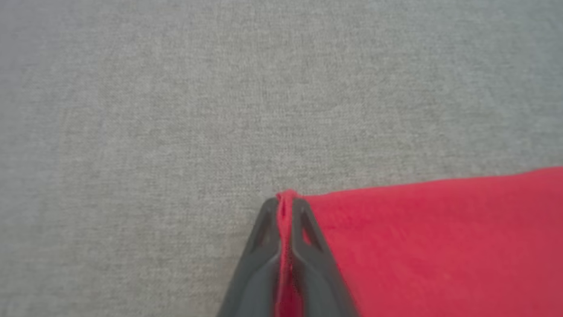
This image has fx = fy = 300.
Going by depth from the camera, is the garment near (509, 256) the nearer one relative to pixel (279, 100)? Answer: Yes.
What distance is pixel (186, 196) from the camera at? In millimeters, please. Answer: It's about 105 millimeters away.
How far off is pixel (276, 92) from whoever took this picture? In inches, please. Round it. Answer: It's roughly 5 inches from the lens.
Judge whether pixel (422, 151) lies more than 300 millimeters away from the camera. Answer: No.
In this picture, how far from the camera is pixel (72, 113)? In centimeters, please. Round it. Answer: It's roughly 13 centimeters from the lens.
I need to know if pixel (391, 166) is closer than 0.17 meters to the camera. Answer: Yes.
